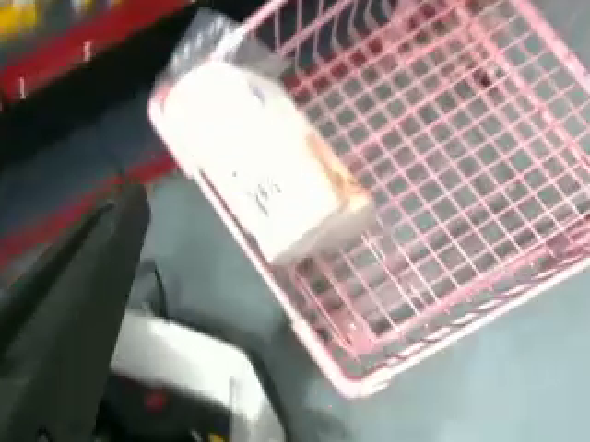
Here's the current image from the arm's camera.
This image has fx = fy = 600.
Tell me the distance from the camera to the point at (32, 328).
[A] 9.3 centimetres [B] 15.0 centimetres
-> A
depth of the point at (224, 413)
[A] 63.6 centimetres [B] 99.4 centimetres
-> B
Can you tell how far the point at (395, 409) is from the camera?
[A] 115.2 centimetres [B] 471.7 centimetres [C] 233.1 centimetres
-> A
how far between the point at (24, 52) and the point at (155, 424)
[A] 115.1 centimetres [B] 61.5 centimetres
-> B
What's the camera depth reading for the point at (257, 209)?
[A] 29.9 centimetres [B] 50.0 centimetres
-> B
Is distance camera to the point at (24, 52) smaller than 100 centimetres?
[A] No [B] Yes
-> B
